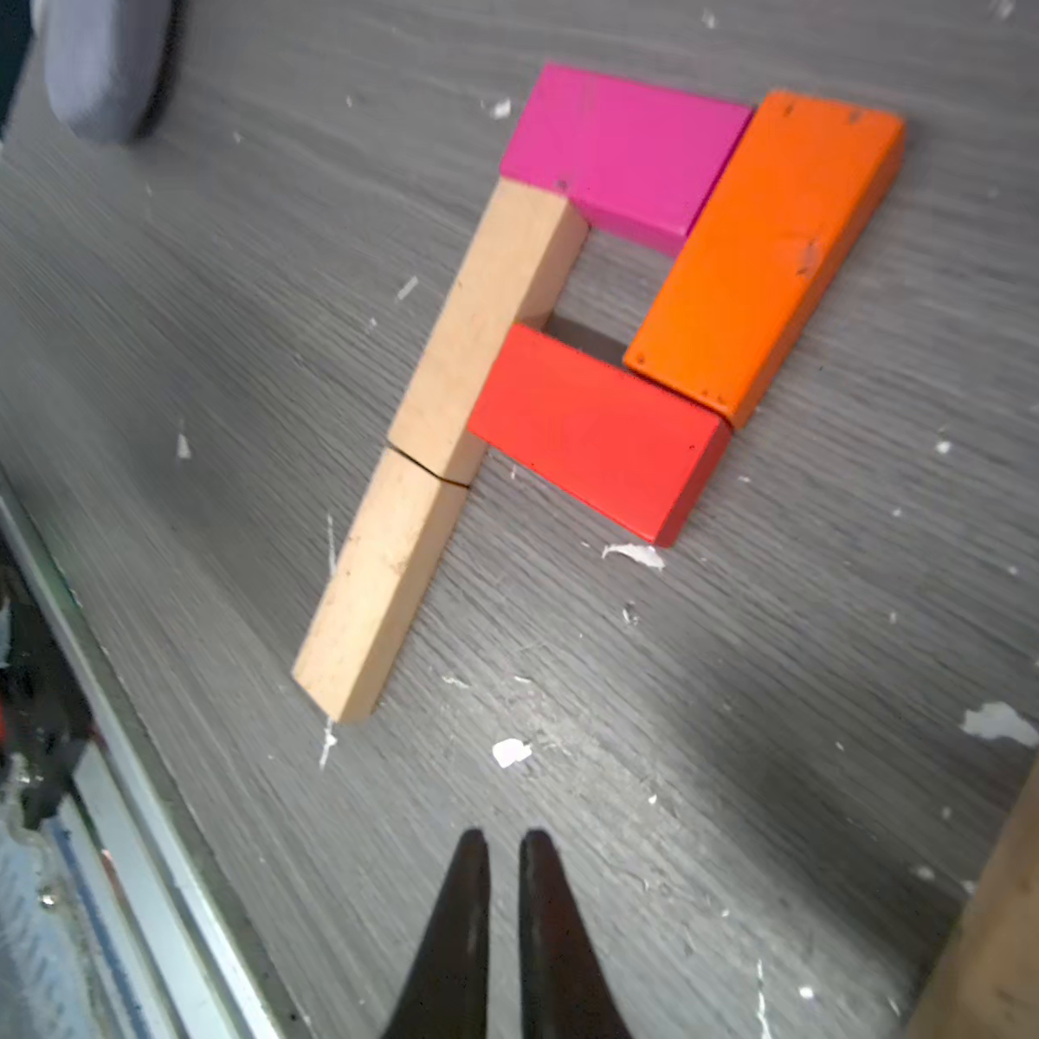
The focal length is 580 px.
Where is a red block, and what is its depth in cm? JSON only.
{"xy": [628, 445], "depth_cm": 13.4}
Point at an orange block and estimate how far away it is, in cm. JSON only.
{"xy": [818, 157], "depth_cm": 11.8}
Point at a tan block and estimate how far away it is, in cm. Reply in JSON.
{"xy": [530, 235], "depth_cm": 15.3}
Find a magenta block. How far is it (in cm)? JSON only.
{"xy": [628, 145], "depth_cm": 14.0}
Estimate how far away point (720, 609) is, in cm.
13.4
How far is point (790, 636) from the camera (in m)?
0.126
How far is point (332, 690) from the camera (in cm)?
17.6
